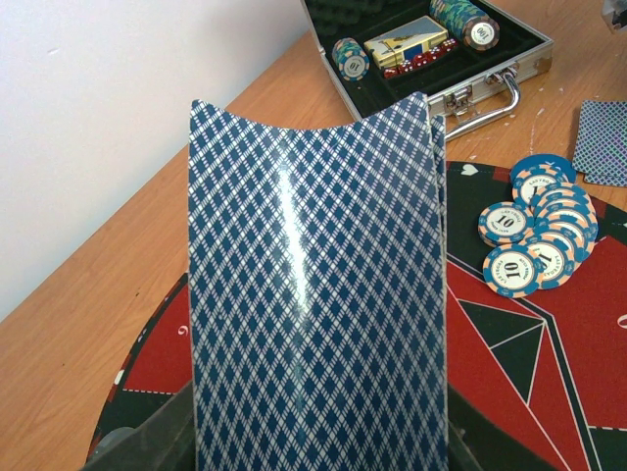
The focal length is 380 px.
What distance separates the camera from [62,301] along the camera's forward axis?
0.480 m

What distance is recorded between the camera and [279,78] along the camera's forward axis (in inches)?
24.33

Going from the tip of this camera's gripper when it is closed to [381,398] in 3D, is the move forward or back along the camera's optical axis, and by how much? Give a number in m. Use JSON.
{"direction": "back", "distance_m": 0.027}

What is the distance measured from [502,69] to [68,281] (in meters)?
0.574

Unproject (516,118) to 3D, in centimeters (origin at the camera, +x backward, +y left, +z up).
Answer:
(-37.8, -20.5, 11.8)

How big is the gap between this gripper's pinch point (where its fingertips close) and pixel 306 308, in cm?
3.0

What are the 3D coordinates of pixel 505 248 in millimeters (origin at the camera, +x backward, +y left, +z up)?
(-285, -145, -9)

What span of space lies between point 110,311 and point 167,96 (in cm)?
32.4

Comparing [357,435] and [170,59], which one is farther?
[170,59]

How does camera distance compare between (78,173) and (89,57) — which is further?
(78,173)

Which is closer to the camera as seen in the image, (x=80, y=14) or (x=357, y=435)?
(x=357, y=435)

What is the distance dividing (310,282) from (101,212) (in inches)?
22.79

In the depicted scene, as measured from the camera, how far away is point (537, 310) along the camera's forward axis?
264mm

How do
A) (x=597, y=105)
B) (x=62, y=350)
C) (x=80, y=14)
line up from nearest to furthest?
(x=597, y=105) → (x=62, y=350) → (x=80, y=14)

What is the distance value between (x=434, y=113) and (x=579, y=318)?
9.64 inches

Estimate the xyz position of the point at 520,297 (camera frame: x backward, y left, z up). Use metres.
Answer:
(-0.273, -0.151, -0.044)

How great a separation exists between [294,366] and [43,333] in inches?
20.03

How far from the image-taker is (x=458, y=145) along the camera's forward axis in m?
0.385

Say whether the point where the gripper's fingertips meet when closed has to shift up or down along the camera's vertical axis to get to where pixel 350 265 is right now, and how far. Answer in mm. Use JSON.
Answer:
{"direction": "up", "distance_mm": 29}

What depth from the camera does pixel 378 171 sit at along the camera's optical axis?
0.082 m

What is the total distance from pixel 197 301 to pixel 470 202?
1.026 ft

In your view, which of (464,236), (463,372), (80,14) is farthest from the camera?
(80,14)

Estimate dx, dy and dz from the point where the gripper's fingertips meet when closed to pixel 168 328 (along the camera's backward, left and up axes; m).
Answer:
(-0.289, 0.144, -0.057)

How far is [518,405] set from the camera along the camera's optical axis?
0.235 meters

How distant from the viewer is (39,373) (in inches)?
16.46

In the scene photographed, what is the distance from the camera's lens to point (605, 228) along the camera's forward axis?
10.98 inches

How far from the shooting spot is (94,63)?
488mm
